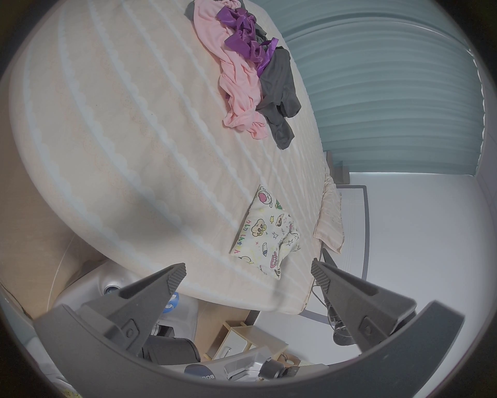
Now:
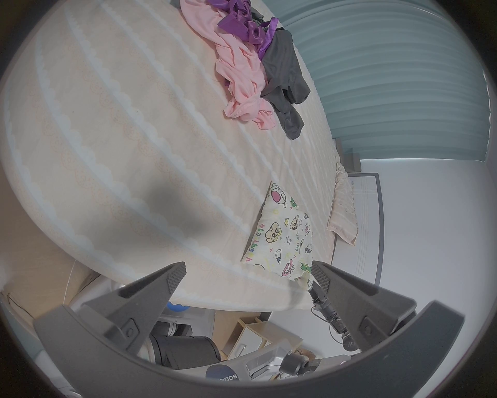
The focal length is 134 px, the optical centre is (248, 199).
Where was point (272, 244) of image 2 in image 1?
[258, 238]
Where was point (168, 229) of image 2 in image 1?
[169, 216]
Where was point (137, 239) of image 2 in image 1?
[142, 221]
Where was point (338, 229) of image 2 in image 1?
[324, 236]
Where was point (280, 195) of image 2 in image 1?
[266, 196]
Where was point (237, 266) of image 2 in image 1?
[226, 257]
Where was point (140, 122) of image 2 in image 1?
[154, 124]
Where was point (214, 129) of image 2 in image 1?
[214, 136]
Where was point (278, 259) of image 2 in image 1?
[264, 252]
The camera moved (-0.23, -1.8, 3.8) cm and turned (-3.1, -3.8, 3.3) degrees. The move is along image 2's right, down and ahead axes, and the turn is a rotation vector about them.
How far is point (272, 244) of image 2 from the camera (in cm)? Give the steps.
In image 1: (258, 238)
Lens distortion: small
Corrected for the turn = (258, 238) rotated by (3.1, 3.8, -3.3) degrees = (269, 230)
Shift in y = 230 − 244 = -14 px
Pixels from centre = 230 − 199 = 31 px
Depth = (focal length × move down − pixels from centre × move ahead) / shift = (134 × (-1.8) − 31 × 3.8) / (-14) = (-241.2 − 117.8) / (-14) = -359 / (-14) = 25.6 cm
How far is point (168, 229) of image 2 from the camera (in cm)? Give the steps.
In image 1: (169, 216)
Lens distortion: too large to triangulate
Estimated depth ≈ 15.8 cm
